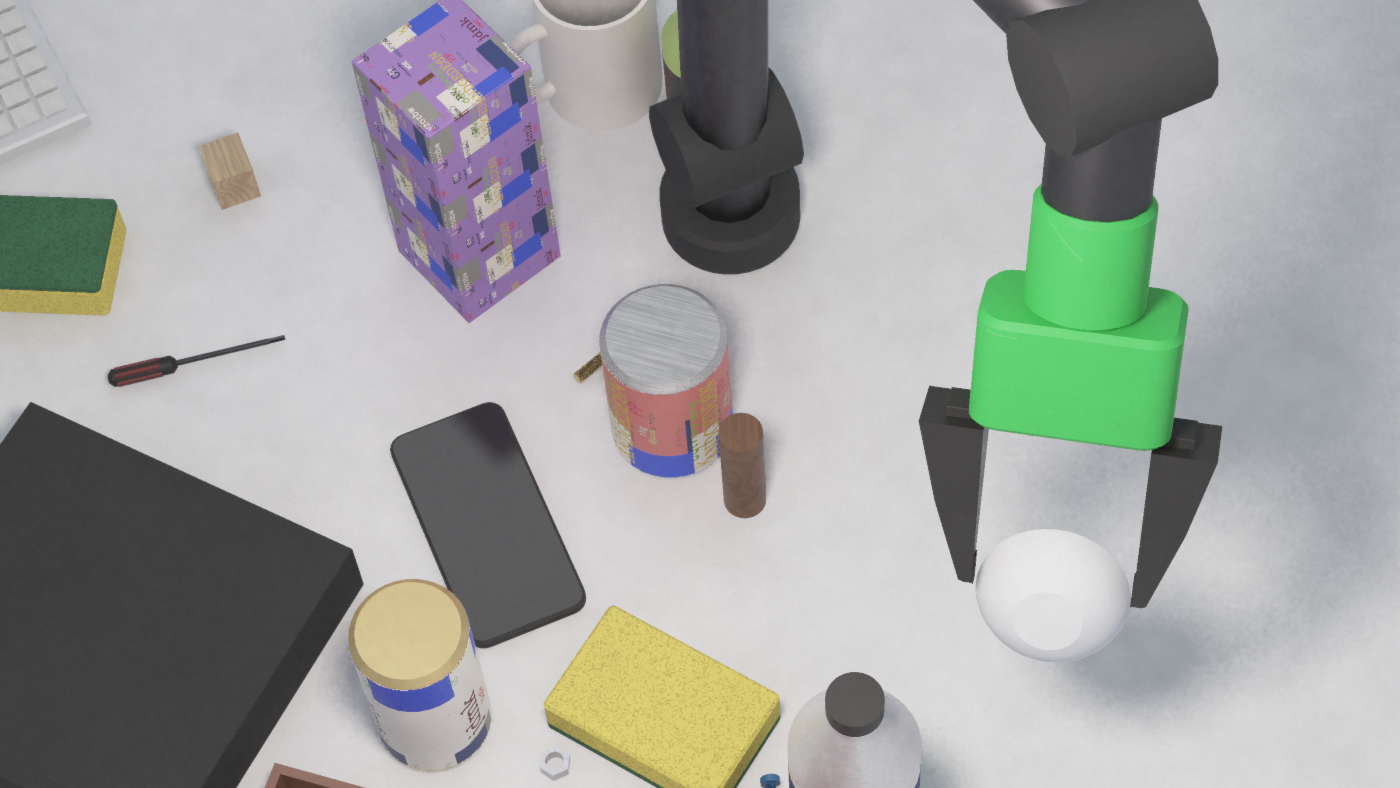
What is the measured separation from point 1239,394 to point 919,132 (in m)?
0.27

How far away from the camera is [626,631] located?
5.434ft

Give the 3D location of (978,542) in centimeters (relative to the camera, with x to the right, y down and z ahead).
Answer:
(16.5, 8.8, 170.9)

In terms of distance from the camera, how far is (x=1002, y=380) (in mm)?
1377

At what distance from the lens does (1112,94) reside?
1281 mm

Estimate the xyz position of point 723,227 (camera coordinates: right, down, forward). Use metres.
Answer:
(0.015, -0.103, 1.785)

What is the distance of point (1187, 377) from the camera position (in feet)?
5.77

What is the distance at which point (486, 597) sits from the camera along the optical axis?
1696 millimetres

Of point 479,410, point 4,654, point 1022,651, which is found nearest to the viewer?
point 1022,651

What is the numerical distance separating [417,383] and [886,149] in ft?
1.11

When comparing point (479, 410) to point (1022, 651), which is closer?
point (1022, 651)

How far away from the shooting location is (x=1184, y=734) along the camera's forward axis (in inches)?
64.69

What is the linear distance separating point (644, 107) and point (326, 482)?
1.071 ft

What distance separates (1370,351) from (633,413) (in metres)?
0.46

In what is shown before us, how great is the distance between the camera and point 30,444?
1714mm

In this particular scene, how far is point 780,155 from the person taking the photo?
5.682 ft

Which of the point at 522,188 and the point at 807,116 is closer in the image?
the point at 522,188
